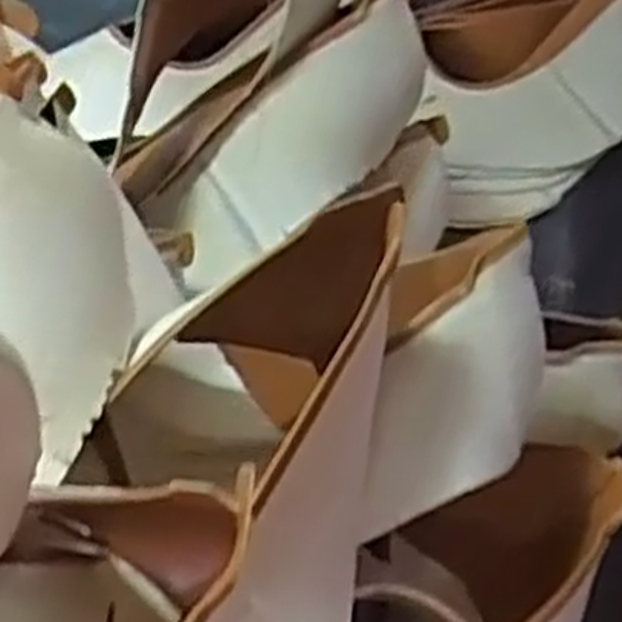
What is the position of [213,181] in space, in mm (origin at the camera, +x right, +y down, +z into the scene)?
(-44, -58, 551)

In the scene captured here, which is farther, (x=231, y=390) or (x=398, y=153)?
(x=398, y=153)

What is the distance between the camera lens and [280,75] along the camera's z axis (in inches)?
22.48

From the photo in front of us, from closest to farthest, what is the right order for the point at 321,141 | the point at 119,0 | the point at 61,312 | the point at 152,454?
the point at 61,312
the point at 152,454
the point at 321,141
the point at 119,0

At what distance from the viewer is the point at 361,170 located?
0.576m

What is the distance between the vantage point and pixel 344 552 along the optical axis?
0.407 m

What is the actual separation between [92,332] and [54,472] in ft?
0.150

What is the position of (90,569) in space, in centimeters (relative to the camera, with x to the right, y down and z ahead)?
(-6.5, 7.7, 35.7)

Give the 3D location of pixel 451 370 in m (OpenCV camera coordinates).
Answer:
(0.051, 0.022, 0.446)

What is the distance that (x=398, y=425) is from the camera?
44.3cm

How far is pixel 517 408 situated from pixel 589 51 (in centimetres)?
37.4

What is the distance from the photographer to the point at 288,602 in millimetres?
374

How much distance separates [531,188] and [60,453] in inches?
15.70

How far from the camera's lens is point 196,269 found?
539 millimetres

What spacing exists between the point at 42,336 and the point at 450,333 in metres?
0.152

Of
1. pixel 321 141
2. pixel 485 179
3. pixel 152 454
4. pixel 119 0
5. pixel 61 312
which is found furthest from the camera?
pixel 119 0

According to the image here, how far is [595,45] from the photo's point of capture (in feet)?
2.476

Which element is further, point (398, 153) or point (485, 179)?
point (485, 179)

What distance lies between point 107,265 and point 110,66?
33.0 centimetres

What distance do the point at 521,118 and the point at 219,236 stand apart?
0.245 metres

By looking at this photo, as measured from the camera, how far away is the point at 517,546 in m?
0.498

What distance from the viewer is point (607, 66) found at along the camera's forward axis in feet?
2.481
